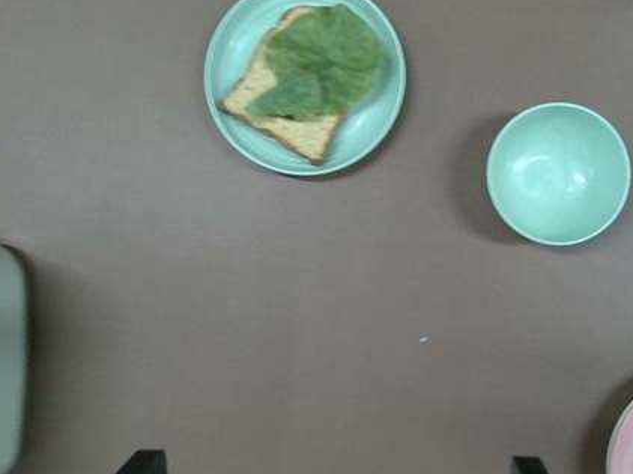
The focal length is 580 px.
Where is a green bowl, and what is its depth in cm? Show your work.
Pixel: (560, 170)
Opposite edges: (487, 173), (630, 173)
Size in the image = 630 - 487 = 143 px
True size ~ 13.4 cm
Distance = focal length * true size / size in the image = 580 * 13.4 / 143 = 54.3 cm
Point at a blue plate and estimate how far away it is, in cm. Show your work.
Pixel: (366, 125)
Opposite edges: (203, 76), (405, 76)
Size in the image = 405 - 203 = 202 px
True size ~ 20.2 cm
Distance = focal length * true size / size in the image = 580 * 20.2 / 202 = 58.0 cm
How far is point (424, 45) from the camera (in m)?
0.601
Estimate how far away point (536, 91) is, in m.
0.599
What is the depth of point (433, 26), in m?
0.601
